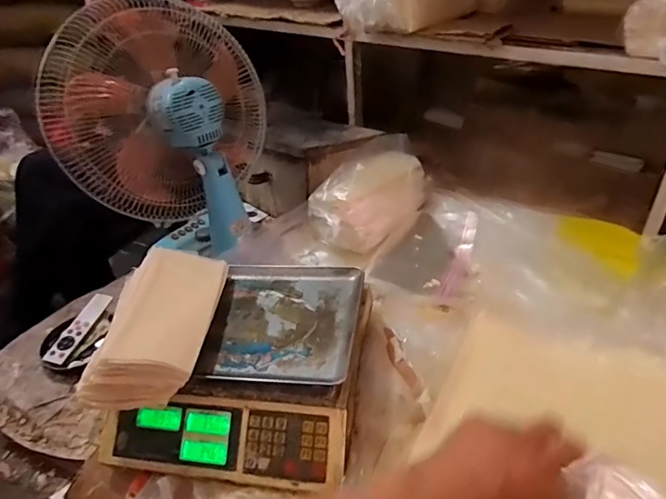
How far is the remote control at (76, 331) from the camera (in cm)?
84.0
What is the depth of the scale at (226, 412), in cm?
69.0
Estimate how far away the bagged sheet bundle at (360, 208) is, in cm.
101.7
